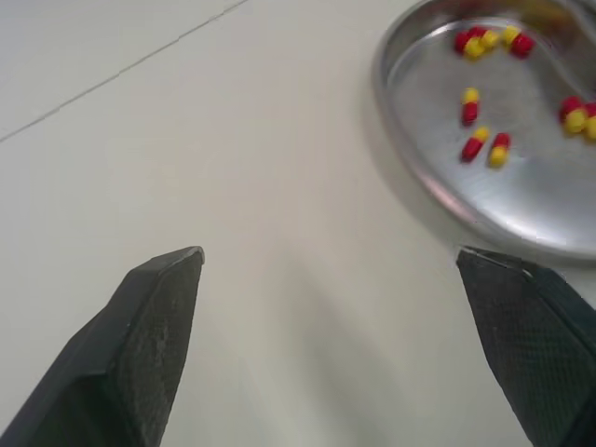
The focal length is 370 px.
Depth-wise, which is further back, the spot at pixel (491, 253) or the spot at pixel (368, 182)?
The spot at pixel (368, 182)

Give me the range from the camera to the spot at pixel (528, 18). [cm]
Approximately 20.4 centimetres

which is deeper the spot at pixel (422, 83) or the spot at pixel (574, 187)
The spot at pixel (422, 83)

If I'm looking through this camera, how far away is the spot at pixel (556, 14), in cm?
Approximately 19.6 centimetres

